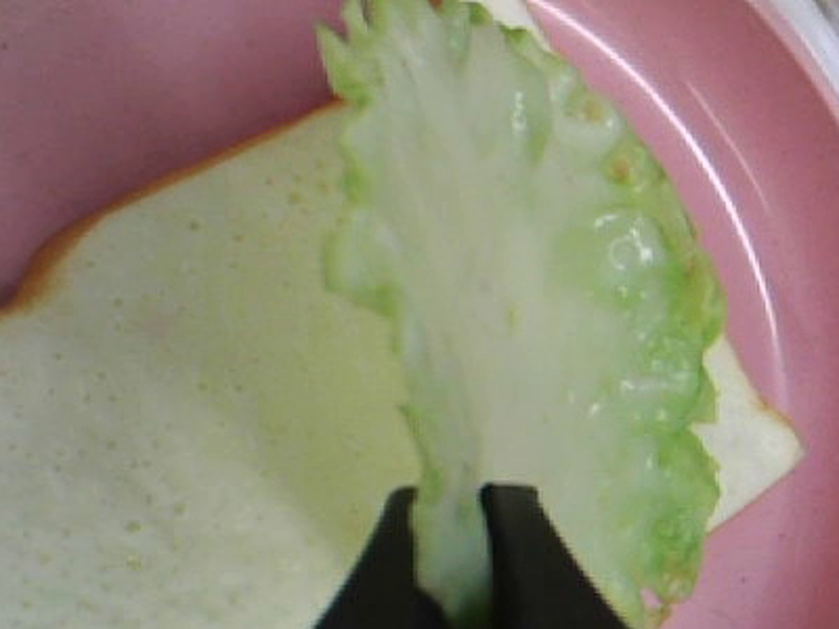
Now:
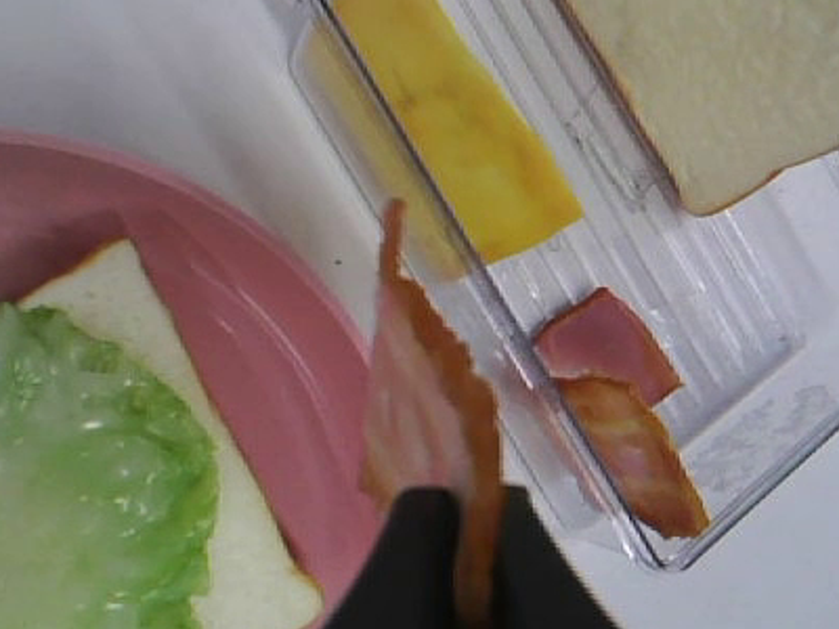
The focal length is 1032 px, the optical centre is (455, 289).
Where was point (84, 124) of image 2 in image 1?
out of view
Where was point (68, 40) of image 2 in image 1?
out of view
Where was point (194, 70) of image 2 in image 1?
out of view
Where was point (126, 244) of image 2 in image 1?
out of view
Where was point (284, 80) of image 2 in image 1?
out of view
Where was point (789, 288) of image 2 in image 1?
out of view
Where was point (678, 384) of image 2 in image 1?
out of view
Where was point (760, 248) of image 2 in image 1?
out of view
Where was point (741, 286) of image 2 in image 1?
out of view
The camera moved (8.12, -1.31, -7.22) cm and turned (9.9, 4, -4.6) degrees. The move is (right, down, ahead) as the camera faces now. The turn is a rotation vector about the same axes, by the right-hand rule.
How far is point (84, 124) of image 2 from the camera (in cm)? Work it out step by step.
In image 1: out of view, so can't triangulate
Depth by eye ≈ 28.8 cm
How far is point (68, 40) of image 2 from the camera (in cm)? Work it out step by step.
In image 1: out of view, so can't triangulate
Depth by eye ≈ 29.0 cm
